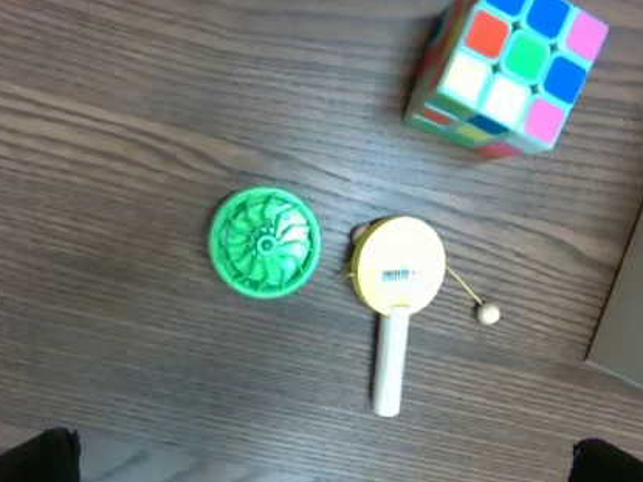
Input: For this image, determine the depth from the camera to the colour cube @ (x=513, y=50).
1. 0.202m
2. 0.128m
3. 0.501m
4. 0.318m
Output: 1
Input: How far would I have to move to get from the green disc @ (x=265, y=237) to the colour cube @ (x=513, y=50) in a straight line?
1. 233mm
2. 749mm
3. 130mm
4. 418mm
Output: 3
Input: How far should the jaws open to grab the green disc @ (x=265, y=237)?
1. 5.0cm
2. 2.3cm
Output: 1
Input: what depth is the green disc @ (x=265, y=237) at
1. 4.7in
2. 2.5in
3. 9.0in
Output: 3
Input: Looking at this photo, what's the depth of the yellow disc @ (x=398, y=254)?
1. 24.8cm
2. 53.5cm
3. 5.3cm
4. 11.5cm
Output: 1
